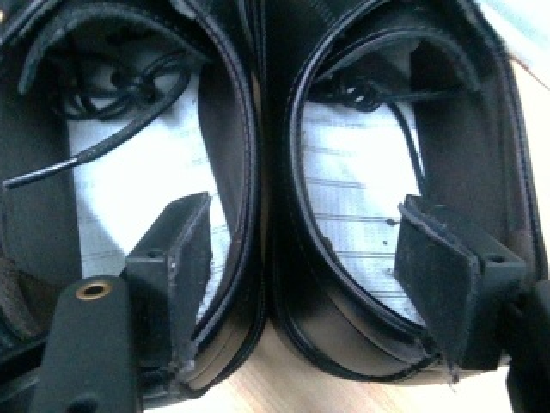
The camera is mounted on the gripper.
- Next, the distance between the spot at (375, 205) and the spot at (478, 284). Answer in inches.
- My estimate is 4.9 in.
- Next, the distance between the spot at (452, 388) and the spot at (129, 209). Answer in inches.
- My estimate is 6.7 in.
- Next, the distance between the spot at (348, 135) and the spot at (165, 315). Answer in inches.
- My estimate is 6.1 in.
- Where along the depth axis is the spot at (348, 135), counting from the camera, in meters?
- Roughly 0.201 m.
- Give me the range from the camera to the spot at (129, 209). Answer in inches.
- Approximately 7.2 in.
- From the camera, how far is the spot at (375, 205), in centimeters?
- It's roughly 19.4 cm from the lens.
